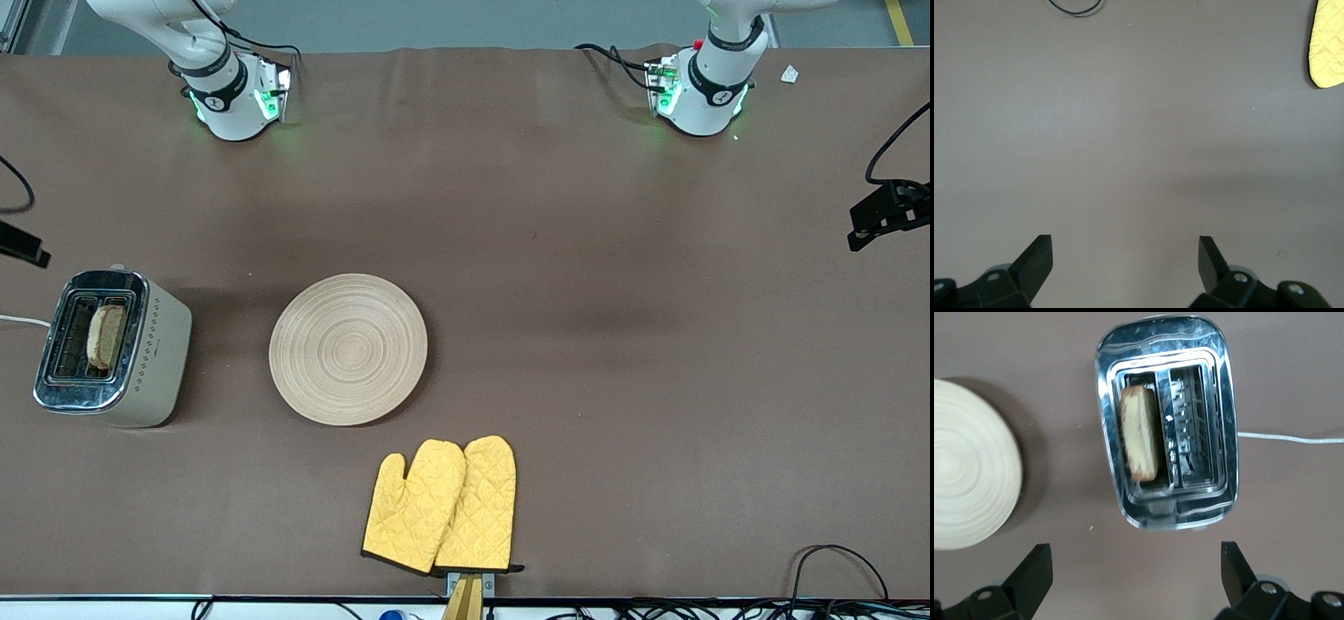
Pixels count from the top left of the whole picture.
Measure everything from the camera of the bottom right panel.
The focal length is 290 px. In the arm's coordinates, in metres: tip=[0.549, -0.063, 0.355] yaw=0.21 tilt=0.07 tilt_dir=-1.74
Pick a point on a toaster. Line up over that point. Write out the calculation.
Toaster: at (1167, 354)
Going straight down, the gripper lands at: (1147, 474)
Gap right in the picture ≈ 0.022 m
Gap up in the picture ≈ 0.126 m
Picture right, in the arm's axes = (cos(yaw), sin(yaw)) = (cos(0.21), sin(0.21)) = (0.978, 0.208)
Picture up, in the arm's axes = (-sin(yaw), cos(yaw)) = (-0.208, 0.978)
Move = gap right × picture right + gap up × picture up = 0.022 × (0.978, 0.208) + 0.126 × (-0.208, 0.978) = (-0.005, 0.128) m
Target = tip + move = (0.549, -0.063) + (-0.005, 0.128) = (0.544, 0.065) m
Distance to move = √((-0.005)² + 0.128²) = 0.128 m
Already lined up (within 0.02 m)? 0.128 ≥ 0.02, so no
